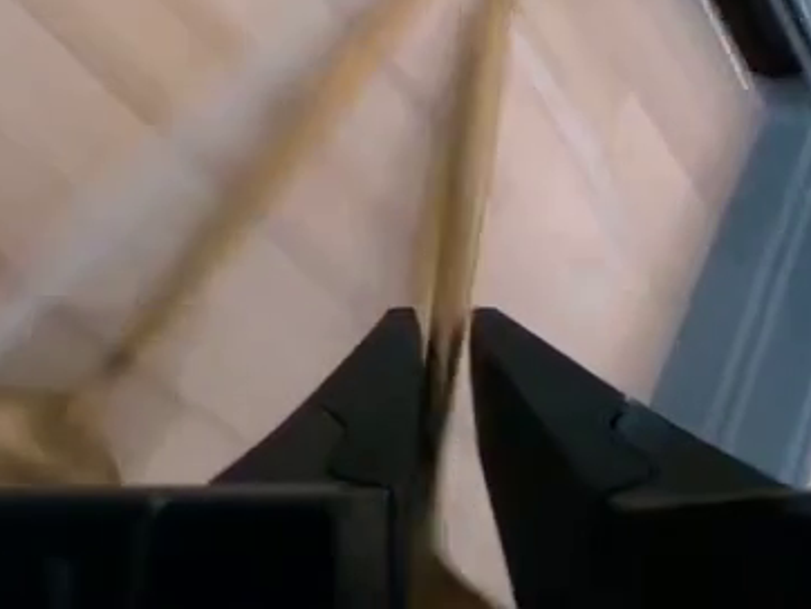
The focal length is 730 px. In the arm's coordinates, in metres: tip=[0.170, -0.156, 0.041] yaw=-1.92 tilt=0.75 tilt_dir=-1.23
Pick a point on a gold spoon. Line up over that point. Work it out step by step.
Gold spoon: at (19, 439)
Where the gripper would land: (275, 313)
Offset right in the image: about -0.049 m
Offset up in the image: about -0.021 m
Image right, in the arm's axes = (cos(yaw), sin(yaw)) = (cos(-1.92), sin(-1.92)) = (-0.342, -0.940)
Image up, in the arm's axes = (-sin(yaw), cos(yaw)) = (0.940, -0.342)
Move = offset right * image right + offset up * image up = -0.049 * (-0.342, -0.940) + (-0.021) * (0.940, -0.342) = (-0.003, 0.053) m
Target = tip + move = (0.170, -0.156) + (-0.003, 0.053) = (0.167, -0.103) m
Distance to move = sqrt((-0.003)^2 + 0.053^2) = 0.053 m
Lined up before the move (within 0.02 m)? 0.053 >= 0.02, so no
